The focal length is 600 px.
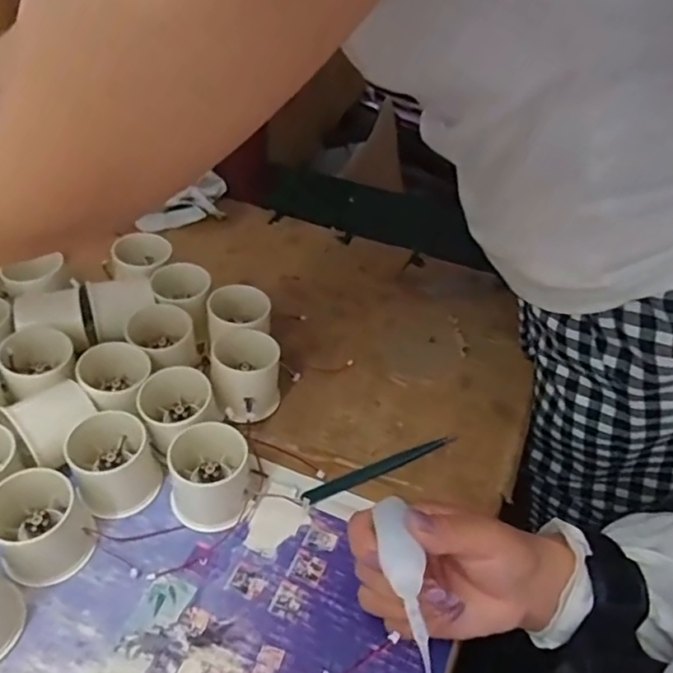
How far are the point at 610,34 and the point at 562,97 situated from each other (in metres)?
0.035

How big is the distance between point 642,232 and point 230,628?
1.074ft

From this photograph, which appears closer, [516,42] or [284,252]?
[516,42]

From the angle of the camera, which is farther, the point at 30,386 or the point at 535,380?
the point at 535,380

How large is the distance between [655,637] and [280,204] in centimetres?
54.0

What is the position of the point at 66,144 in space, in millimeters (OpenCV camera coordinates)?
(-115, -81, 256)

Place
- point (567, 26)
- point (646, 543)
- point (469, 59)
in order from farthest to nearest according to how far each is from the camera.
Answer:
point (646, 543) > point (469, 59) > point (567, 26)

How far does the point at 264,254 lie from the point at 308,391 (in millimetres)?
197

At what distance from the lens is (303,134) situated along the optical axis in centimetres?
105.6

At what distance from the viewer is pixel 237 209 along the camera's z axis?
675mm

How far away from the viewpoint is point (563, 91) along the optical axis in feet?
0.914

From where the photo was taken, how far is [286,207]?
2.313ft

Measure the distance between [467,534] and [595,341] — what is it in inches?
7.12

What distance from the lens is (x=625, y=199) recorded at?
13.07 inches

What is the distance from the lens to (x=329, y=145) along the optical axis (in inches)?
41.81

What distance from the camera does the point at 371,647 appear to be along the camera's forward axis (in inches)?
13.55

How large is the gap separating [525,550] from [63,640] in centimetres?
27.0

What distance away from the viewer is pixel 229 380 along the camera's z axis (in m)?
0.437

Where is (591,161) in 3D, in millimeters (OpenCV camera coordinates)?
(129, -88, 316)

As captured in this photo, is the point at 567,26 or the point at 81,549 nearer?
the point at 567,26

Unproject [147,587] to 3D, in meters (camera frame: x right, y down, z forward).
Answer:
(-0.117, 0.155, 0.360)

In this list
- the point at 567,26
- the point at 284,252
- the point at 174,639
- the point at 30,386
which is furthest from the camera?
the point at 284,252

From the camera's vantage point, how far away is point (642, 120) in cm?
29.3
